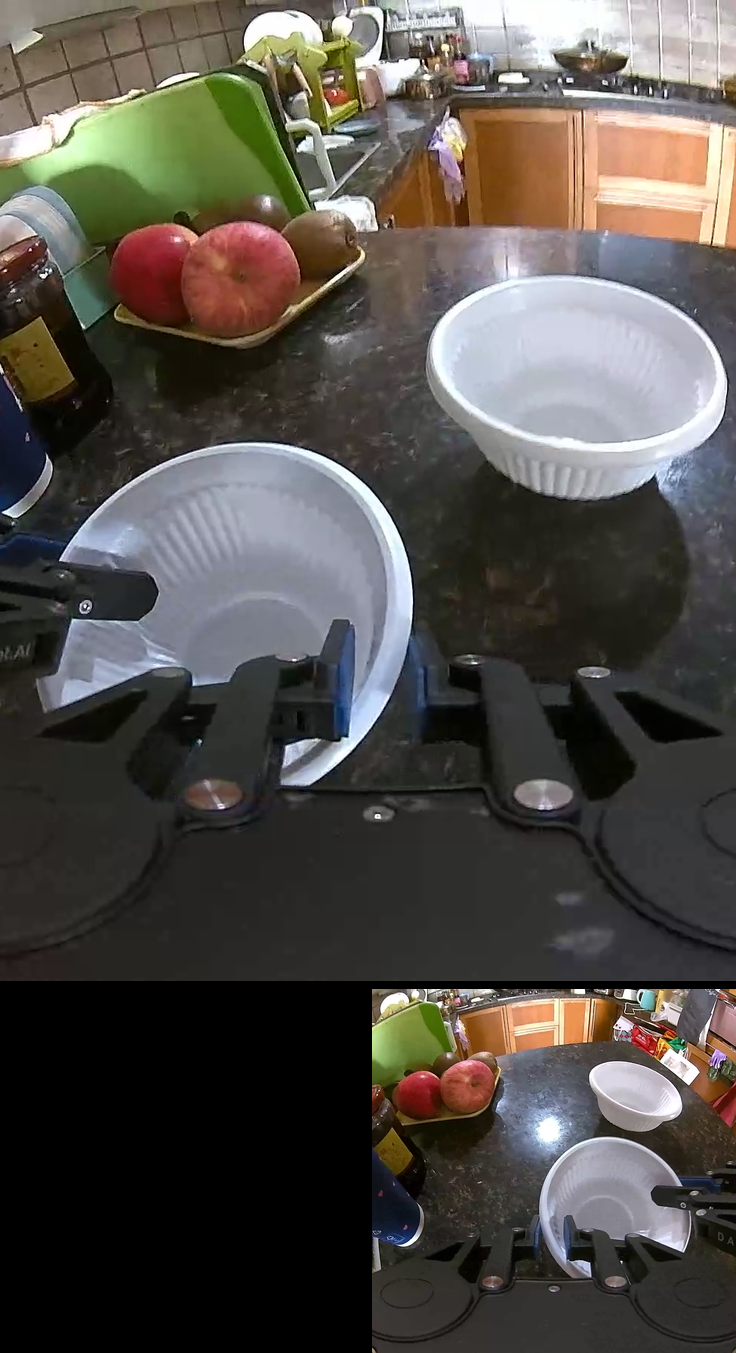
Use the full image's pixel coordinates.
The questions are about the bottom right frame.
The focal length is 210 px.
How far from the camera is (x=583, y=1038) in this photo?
2.31m

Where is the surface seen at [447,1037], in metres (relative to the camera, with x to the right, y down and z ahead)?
(-0.224, -0.279, 0.330)

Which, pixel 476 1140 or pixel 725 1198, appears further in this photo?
pixel 476 1140

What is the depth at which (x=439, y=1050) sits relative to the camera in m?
0.34

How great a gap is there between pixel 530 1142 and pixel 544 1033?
2.43 m

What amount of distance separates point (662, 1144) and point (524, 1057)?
0.34 metres

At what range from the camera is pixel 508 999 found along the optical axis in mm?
1602

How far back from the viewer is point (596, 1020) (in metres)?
2.10

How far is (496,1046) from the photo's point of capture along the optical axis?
6.701 ft

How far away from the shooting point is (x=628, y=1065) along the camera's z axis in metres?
0.28

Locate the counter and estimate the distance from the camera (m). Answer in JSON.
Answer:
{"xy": [503, 1157], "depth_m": 0.256}

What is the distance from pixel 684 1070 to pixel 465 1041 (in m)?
1.72

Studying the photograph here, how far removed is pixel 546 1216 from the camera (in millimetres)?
145

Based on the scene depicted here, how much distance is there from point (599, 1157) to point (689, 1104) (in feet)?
0.94

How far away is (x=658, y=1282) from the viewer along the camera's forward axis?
0.05 metres

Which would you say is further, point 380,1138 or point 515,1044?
point 515,1044

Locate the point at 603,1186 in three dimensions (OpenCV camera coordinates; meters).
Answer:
(0.049, 0.015, 0.202)

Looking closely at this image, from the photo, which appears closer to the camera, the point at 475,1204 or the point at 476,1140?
the point at 475,1204

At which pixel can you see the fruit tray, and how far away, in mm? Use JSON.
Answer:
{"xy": [449, 1113], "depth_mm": 290}
